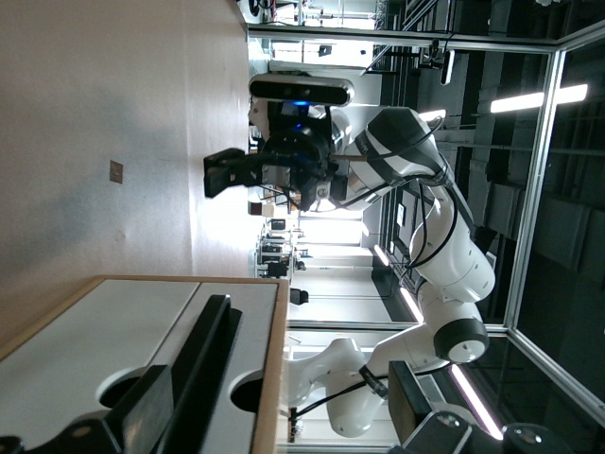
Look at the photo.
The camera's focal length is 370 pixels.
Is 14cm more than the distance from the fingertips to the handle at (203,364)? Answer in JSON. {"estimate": true}
